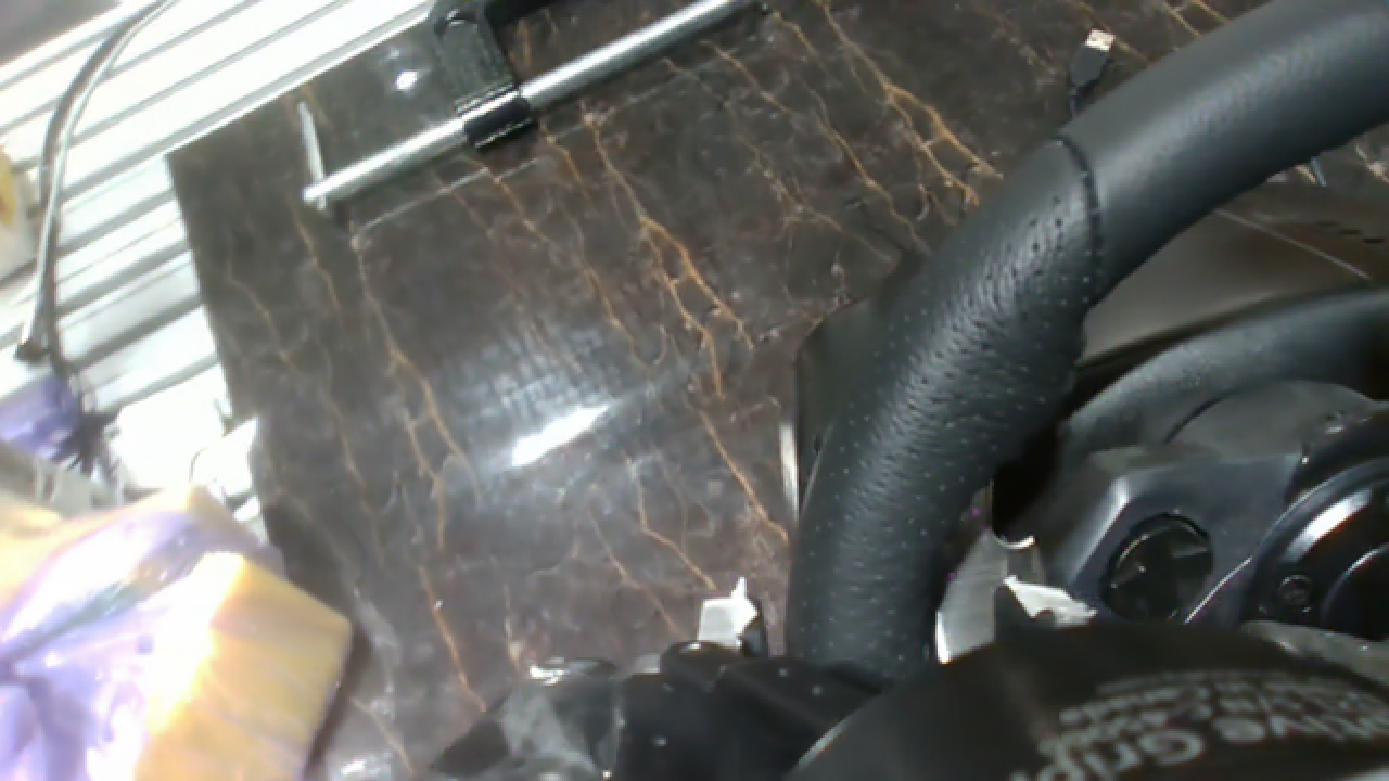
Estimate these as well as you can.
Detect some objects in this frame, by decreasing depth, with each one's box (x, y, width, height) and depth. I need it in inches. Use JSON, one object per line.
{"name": "black USB cable", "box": [1068, 28, 48, 91], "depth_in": 19.5}
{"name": "yellow purple package", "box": [0, 490, 349, 291], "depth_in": 14.0}
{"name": "black steering wheel", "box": [786, 0, 603, 681], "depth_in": 7.0}

